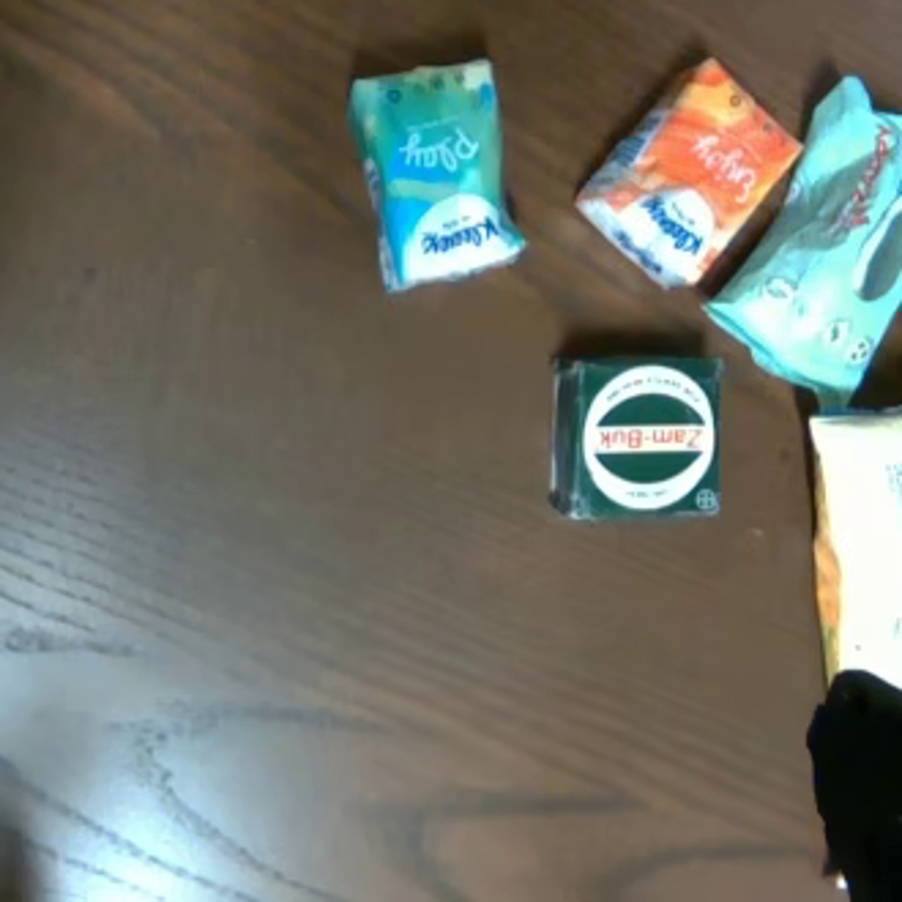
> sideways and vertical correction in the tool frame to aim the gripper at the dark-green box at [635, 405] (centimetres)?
Right 9.8 centimetres, down 7.6 centimetres.
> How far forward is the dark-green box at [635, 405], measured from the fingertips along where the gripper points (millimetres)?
236 millimetres.
